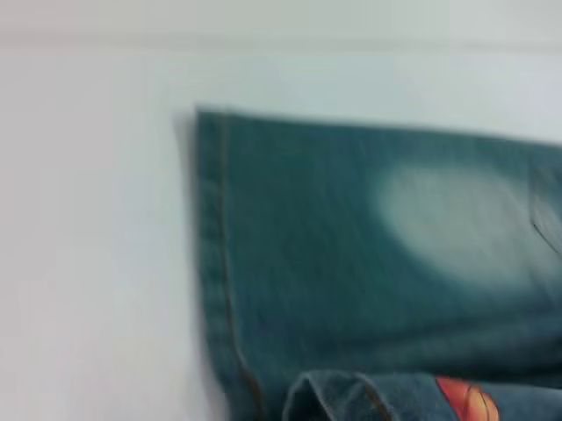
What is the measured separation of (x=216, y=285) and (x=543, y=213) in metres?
0.26

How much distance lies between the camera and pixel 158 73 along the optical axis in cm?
34.9

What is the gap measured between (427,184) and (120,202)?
0.21 m

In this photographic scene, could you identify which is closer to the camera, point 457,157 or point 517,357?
point 517,357

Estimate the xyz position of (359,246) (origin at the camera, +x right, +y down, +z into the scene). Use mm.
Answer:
(51, 20, 321)

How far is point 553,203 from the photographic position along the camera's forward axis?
1.330 ft

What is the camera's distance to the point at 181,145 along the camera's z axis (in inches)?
12.67

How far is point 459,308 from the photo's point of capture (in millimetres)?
321

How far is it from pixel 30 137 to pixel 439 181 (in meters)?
0.27

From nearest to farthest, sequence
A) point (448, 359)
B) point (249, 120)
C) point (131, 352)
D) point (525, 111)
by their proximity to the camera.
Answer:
point (131, 352), point (448, 359), point (249, 120), point (525, 111)

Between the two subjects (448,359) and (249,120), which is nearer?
(448,359)

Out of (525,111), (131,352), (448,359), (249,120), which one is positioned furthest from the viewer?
(525,111)

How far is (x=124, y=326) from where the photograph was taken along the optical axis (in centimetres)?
25.2

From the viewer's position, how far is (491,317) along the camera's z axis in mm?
323

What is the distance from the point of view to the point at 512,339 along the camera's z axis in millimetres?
312

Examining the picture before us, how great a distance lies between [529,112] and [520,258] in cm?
18.3

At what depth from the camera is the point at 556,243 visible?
0.38m

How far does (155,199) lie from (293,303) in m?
0.09

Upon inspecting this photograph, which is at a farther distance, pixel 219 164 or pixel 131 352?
pixel 219 164

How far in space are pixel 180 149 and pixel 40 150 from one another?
2.98 inches

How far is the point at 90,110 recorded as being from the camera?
0.31 m

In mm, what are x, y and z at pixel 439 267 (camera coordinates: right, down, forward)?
(102, 33, 334)

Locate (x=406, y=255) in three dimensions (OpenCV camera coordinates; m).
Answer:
(0.081, 0.026, 0.330)
